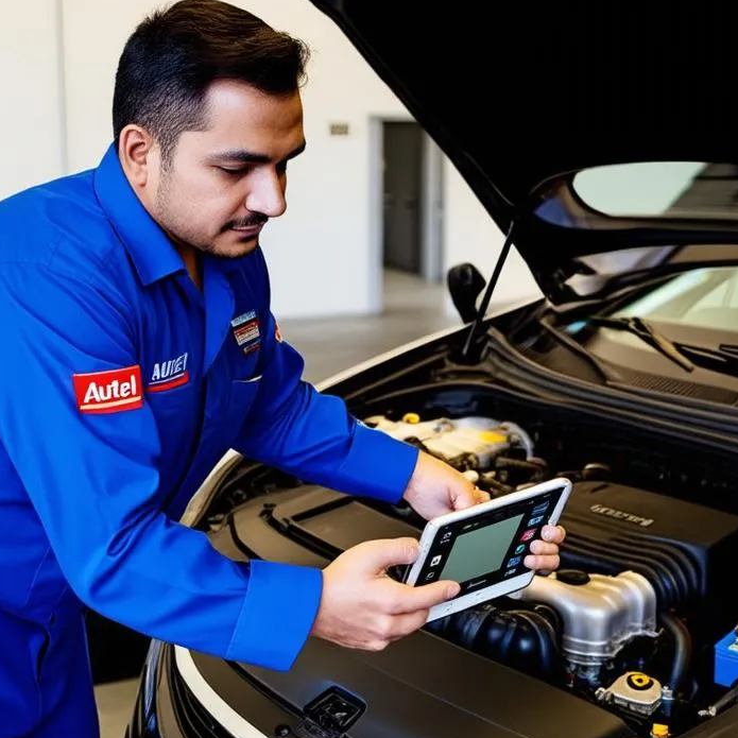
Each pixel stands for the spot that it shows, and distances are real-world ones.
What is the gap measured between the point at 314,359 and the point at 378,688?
4579 mm

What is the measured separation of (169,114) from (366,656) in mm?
777

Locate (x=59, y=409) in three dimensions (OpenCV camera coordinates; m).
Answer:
(-0.31, 0.04, 1.17)

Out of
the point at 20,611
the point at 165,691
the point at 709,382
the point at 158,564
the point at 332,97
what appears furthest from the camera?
the point at 332,97

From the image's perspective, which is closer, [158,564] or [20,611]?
[158,564]

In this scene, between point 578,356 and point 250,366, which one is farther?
point 578,356

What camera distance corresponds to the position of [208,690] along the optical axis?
1.57 m

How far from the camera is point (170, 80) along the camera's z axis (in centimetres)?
119

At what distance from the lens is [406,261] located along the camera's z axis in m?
9.80

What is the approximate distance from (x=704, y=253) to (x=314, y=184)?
14.8 feet

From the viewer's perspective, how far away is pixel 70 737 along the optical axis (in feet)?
5.10

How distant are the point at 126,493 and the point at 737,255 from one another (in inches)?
63.6

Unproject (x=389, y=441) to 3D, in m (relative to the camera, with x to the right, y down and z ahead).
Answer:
(0.03, 0.10, 1.67)

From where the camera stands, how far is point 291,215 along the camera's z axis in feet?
22.0

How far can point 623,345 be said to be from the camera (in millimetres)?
2437

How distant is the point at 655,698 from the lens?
1.49 m

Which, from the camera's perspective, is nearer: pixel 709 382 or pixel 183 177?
pixel 183 177

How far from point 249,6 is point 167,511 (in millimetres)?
5127

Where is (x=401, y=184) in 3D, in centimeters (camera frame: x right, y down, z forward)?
(27, -152, 963)

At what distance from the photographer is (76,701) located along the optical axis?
62.0 inches

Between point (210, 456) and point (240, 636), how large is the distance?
1.29 feet

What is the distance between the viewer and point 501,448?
2.16 meters

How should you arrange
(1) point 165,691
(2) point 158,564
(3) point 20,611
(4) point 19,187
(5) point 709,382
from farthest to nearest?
(4) point 19,187 → (5) point 709,382 → (1) point 165,691 → (3) point 20,611 → (2) point 158,564
